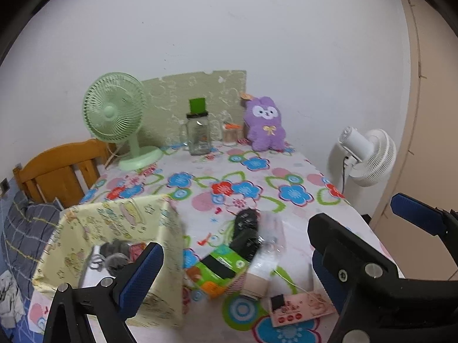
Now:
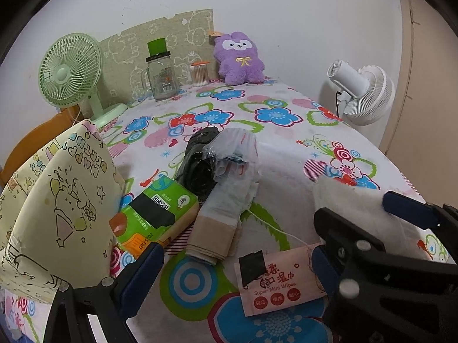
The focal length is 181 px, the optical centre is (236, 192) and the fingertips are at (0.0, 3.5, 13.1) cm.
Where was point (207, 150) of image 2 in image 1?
[258, 237]
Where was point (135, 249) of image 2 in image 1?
[209, 290]
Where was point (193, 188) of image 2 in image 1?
[245, 256]
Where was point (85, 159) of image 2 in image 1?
[173, 230]
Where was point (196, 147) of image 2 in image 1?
[249, 232]
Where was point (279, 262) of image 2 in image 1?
[292, 300]
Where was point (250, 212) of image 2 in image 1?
[276, 272]
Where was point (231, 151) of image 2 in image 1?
[270, 237]
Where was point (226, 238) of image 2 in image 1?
[263, 286]
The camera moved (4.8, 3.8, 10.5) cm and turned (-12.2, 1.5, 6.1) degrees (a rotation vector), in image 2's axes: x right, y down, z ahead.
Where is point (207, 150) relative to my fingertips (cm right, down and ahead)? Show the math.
Match in image 1: (258, 237)
Lens distortion: small
Without the rotation = (258, 237) rotated by (12.2, -1.5, -6.1) degrees = (255, 195)
Shift in x = 255 - 207 = 48 px
Pixels from centre = 255 - 236 = 19 px
Depth = (focal length * move right - pixels from centre * move ahead) / shift = (181 * 4.8 - 19 * 10.5) / 48 = (868.8 - 199.5) / 48 = 669.3 / 48 = 13.9 cm
Right of the camera ~ -2.3 cm
Down from the camera ~ -3.4 cm
From the fingertips = (right, down, depth) - fingertips = (-2.3, -3.4, 13.9) - (0.0, 3.5, 13.1) = (-2.3, -6.9, 0.8) cm
Is that point where the fingertips would close? no
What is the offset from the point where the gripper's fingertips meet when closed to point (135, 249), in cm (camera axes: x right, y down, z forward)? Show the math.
Match in image 1: (209, 290)
Lens distortion: too large to triangulate
Estimated depth ~ 11.5 cm
Right of the camera ~ -7.6 cm
Down from the camera ~ 4.3 cm
From the fingertips = (right, down, depth) - fingertips = (-7.6, 4.3, 11.5) - (0.0, 3.5, 13.1) = (-7.6, 0.8, -1.6) cm
Is that point where the fingertips would close? no
